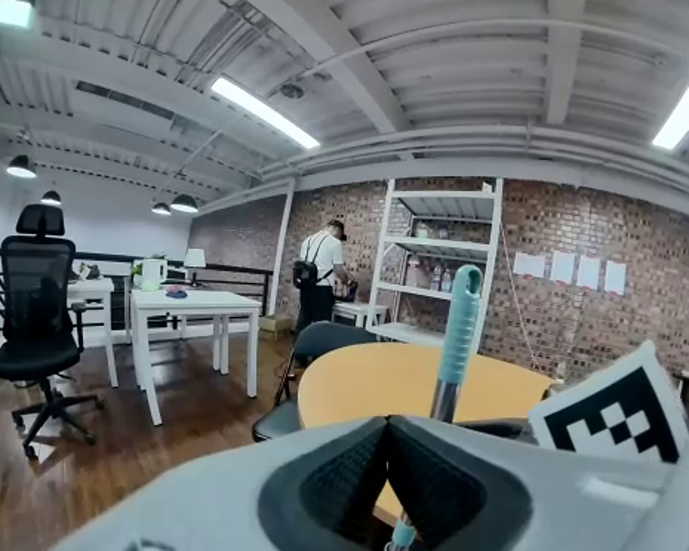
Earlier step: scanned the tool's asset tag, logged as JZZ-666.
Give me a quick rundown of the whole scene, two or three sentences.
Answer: It's an office-like room with a brick wall, a wooden floor, white desks, a black office chair and a white shelving unit. A person in a white top with a black backpack stands near the back wall, turned away from the camera. Up close, the gripper is by a round tabletop with a teal-handled metal tool in front of it.
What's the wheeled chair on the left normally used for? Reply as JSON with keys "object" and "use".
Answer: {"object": "wheeled office chair", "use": "sitting at a desk while working"}
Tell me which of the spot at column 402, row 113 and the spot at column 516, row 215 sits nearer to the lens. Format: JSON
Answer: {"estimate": "spot at column 516, row 215"}
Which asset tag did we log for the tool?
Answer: The logged asset tag was JZZ-666.
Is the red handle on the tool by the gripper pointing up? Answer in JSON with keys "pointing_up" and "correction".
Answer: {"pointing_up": true, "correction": "the handle is teal, not red"}
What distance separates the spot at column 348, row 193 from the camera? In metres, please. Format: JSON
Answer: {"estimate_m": 3.24}
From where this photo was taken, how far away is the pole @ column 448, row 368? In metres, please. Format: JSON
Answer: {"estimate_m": 0.16}
